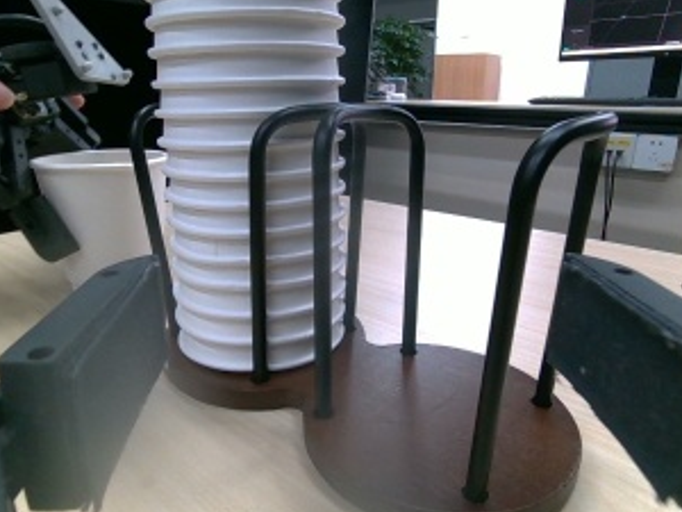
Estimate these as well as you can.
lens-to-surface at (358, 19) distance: 125cm
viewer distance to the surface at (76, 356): 7cm
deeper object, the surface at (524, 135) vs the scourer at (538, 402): no scourer in view
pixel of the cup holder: (426, 422)
